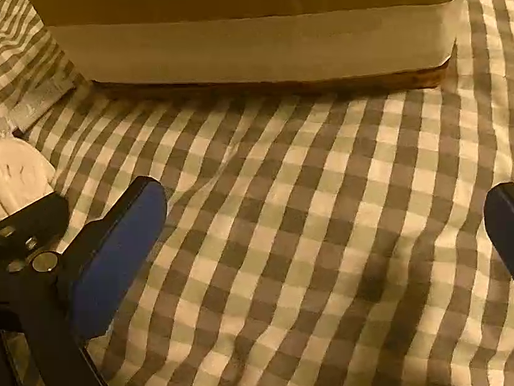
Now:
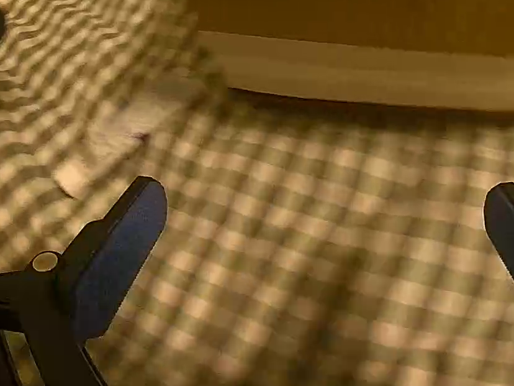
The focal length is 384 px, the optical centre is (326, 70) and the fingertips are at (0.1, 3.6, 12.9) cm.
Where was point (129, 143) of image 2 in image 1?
[10, 137]
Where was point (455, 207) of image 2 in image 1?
[265, 183]
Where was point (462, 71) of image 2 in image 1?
[270, 38]
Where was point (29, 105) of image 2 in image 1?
out of view
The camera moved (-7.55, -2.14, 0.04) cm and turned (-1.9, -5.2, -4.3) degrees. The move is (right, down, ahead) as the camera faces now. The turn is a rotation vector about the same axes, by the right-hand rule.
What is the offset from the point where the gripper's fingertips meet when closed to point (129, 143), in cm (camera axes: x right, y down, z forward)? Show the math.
In image 1: (10, 137)
Lens distortion: too large to triangulate
Estimated depth: about 20.5 cm
Right of the camera: about -11.8 cm
Down from the camera: about 4.3 cm
From the fingertips = (right, down, depth) - fingertips = (-11.8, 4.3, 20.5) - (0.1, 3.6, 12.9) = (-11.9, 0.7, 7.6) cm
Between the fingers? no
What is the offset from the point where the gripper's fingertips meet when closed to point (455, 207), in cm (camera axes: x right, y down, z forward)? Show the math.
In image 1: (265, 183)
Lens distortion: too large to triangulate
Estimated depth: about 16.1 cm
Right of the camera: about 5.9 cm
Down from the camera: about 6.3 cm
From the fingertips = (right, down, depth) - fingertips = (5.9, 6.3, 16.1) - (0.1, 3.6, 12.9) = (5.8, 2.7, 3.2) cm
Between the fingers? no
